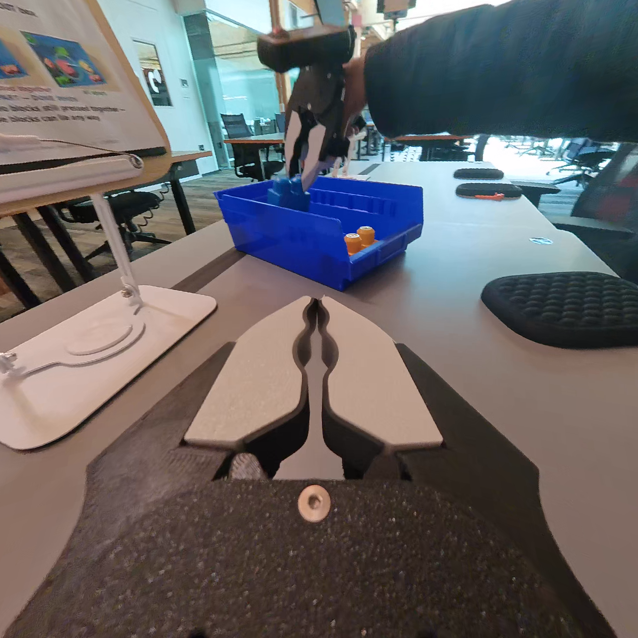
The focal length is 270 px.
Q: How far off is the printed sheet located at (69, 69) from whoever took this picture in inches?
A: It's roughly 9.3 inches from the lens.
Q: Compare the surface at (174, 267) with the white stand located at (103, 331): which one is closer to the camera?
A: The closer one is the white stand located at (103, 331).
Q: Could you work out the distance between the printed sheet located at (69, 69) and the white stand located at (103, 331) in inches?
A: approx 9.7 inches
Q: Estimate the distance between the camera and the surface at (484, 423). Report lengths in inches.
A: Somewhere near 2.7 inches.
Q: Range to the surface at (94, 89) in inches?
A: 9.9 inches, roughly.
